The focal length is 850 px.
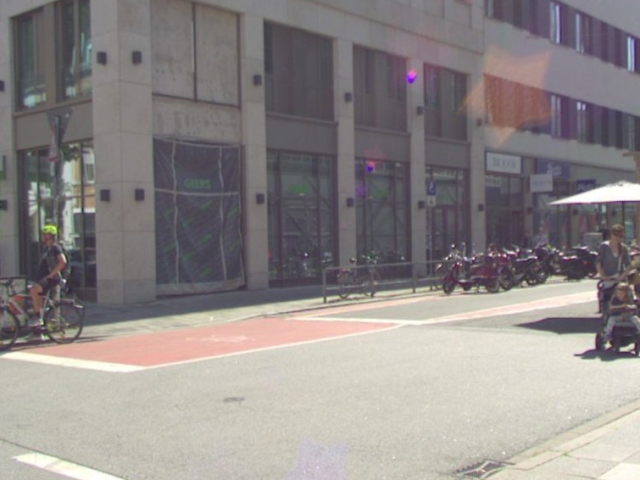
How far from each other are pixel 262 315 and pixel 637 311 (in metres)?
9.30

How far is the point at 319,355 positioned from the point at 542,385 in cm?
359

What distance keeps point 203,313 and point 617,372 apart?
11.1m

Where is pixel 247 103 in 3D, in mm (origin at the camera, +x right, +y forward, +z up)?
(-2044, 23934, 3759)

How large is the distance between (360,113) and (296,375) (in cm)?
1895

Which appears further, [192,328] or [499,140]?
[499,140]

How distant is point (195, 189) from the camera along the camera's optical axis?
74.3ft

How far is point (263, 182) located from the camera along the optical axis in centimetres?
2430

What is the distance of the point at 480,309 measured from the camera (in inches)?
701

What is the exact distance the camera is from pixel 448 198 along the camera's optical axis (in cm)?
3229

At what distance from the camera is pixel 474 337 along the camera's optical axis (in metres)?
13.2

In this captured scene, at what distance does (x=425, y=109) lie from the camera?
3129 centimetres

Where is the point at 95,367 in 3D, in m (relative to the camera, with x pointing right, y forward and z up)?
(-2.99, 11.20, -1.65)

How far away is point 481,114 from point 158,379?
2617 centimetres

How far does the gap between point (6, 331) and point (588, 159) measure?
35363mm

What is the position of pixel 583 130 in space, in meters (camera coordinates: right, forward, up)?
(13.62, 43.80, 5.51)

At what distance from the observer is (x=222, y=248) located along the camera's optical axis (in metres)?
23.4

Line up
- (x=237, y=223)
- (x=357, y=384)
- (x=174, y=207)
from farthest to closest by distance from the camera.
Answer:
(x=237, y=223) > (x=174, y=207) > (x=357, y=384)

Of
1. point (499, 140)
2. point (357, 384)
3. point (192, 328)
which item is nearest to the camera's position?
point (357, 384)

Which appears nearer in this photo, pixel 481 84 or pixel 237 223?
pixel 237 223

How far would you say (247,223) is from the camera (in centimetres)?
2388

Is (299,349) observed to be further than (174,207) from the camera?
No

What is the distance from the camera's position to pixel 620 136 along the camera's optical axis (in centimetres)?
4679
